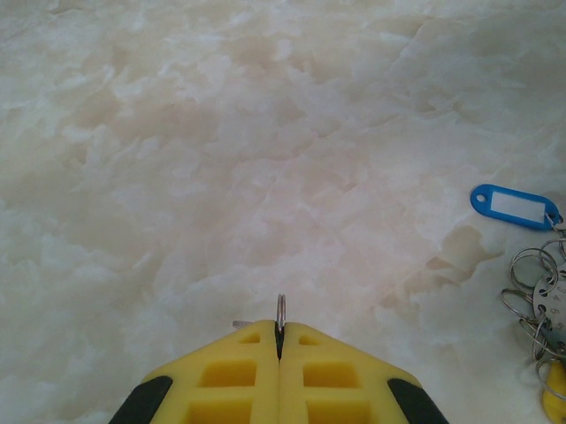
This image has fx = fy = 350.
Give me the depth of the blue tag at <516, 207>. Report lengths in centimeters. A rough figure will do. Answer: approx. 21 centimeters
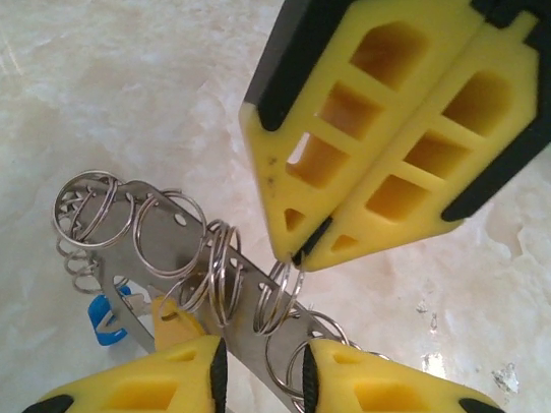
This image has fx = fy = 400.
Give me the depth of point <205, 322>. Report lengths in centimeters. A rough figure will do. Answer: approx. 11 centimeters
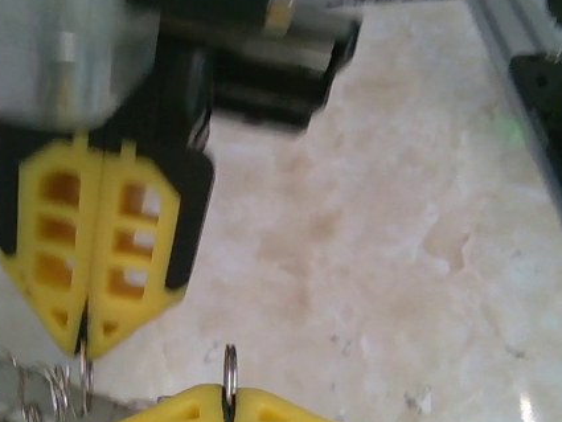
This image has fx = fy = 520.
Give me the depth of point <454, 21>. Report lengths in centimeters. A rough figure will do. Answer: approx. 55 centimeters
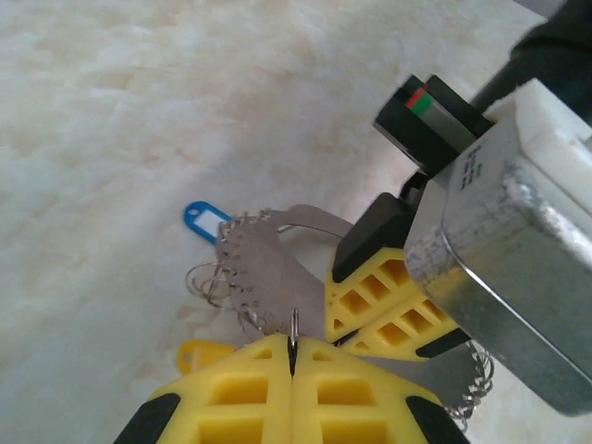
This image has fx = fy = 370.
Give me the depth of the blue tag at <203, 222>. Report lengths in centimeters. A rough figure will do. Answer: approx. 24 centimeters
